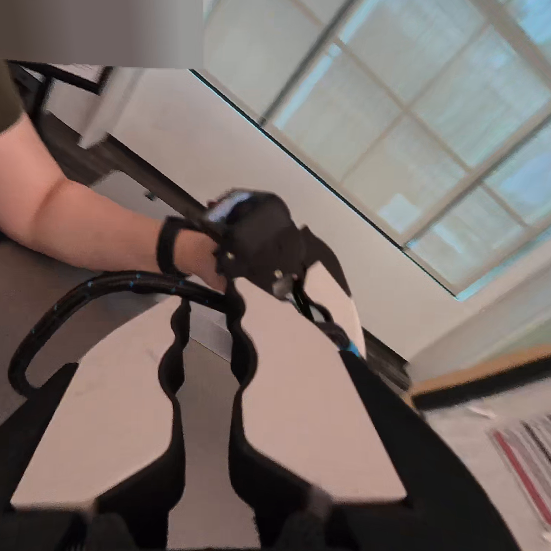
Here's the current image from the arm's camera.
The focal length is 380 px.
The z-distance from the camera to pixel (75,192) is 44 cm.
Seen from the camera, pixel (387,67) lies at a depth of 289 cm.
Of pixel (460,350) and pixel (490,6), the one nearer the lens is pixel (490,6).
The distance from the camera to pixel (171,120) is 285 cm.
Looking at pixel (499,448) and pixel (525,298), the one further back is pixel (525,298).
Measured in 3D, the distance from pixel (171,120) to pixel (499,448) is 292 cm.
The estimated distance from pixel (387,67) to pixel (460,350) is 229 cm.
